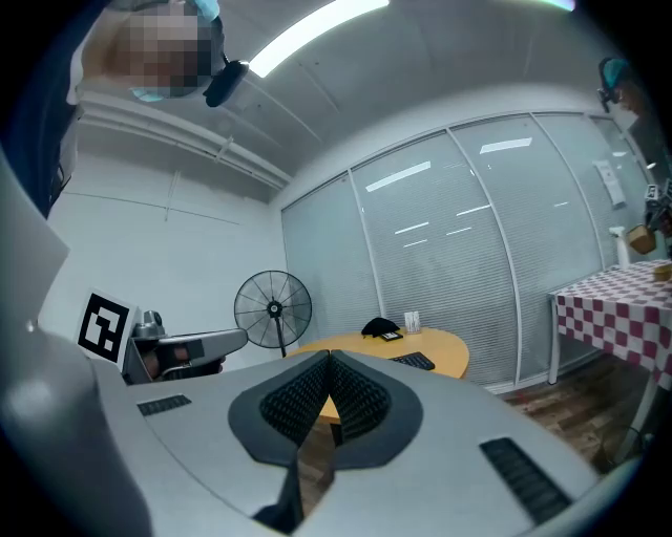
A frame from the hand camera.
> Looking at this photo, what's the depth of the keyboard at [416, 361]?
Approximately 0.532 m.
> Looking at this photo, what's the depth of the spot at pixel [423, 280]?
Approximately 1.164 m.
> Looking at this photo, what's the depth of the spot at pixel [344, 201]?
Approximately 1.575 m.
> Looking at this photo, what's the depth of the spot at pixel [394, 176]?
Approximately 1.315 m.
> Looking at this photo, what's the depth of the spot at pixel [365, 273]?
Approximately 1.422 m.
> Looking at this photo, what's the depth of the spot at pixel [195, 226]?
Approximately 1.280 m.
